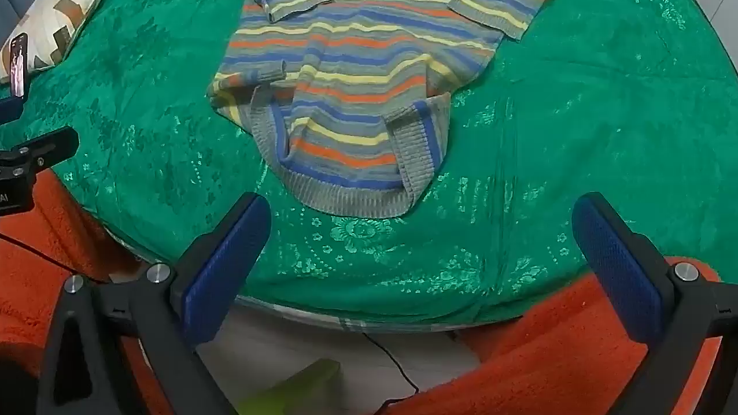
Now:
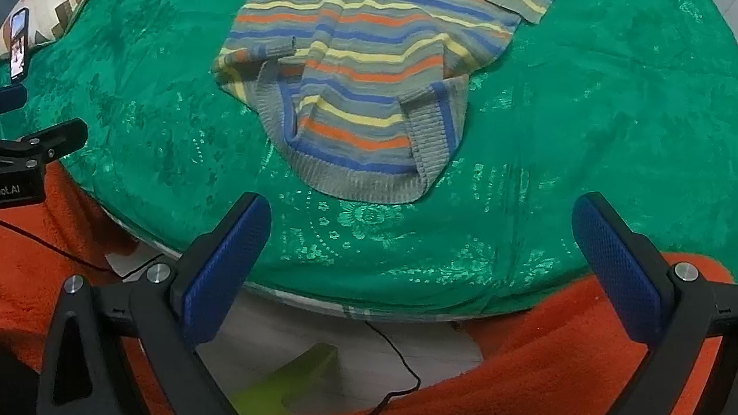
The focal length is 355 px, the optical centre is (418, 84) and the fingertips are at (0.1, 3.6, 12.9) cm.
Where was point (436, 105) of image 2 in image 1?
[419, 123]
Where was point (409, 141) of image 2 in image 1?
[395, 158]
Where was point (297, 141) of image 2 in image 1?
[289, 160]
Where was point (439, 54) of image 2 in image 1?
[421, 74]
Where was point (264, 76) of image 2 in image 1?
[257, 99]
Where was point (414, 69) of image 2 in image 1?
[398, 89]
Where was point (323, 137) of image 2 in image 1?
[313, 156]
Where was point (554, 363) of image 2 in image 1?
[548, 367]
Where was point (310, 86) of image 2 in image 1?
[300, 109]
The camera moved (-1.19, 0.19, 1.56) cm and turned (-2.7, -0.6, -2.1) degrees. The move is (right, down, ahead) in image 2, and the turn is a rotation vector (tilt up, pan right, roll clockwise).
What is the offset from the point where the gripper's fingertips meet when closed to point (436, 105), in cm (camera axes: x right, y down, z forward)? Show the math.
Match in image 1: (419, 123)
Lens distortion: small
With the camera's turn undone = (419, 123) rotated by (2.7, 0.6, 2.1) degrees = (422, 106)
Shift in x = 422 − 436 = -14 px
Pixels from centre = 422 − 418 = 4 px
Depth = (focal length × move right − pixels from centre × move ahead) ÷ shift = (355 × (-1.19) − 4 × 1.56) ÷ (-14) = (-422.45 − 6.24) ÷ (-14) = -428.69 ÷ (-14) = 30.6 cm
Right of the camera = (x − centre x) × depth ÷ focal length = (436 − 418) × 30.6 ÷ 355 = 1.6 cm
Down from the camera = (y − centre y) × depth ÷ focal length = (105 − 84) × 30.6 ÷ 355 = 1.8 cm
Offset = (right, down, depth) − fingertips = (1.6, 1.8, 30.6) − (0.1, 3.6, 12.9) = (1.5, -1.8, 17.7) cm
Between the fingers? no
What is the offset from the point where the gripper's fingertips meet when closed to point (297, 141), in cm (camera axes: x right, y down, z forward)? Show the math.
Match in image 1: (289, 160)
Lens distortion: small
With the camera's turn undone = (289, 160) rotated by (2.7, 0.6, 2.1) degrees = (292, 138)
Shift in x = 292 − 297 = -5 px, too small to triangulate
Estimated depth ≈ 30.5 cm
Right of the camera ≈ -10.9 cm
Down from the camera ≈ 5.1 cm
Offset = (right, down, depth) − fingertips = (-10.9, 5.1, 30.5) − (0.1, 3.6, 12.9) = (-11.0, 1.5, 17.6) cm
Between the fingers? no
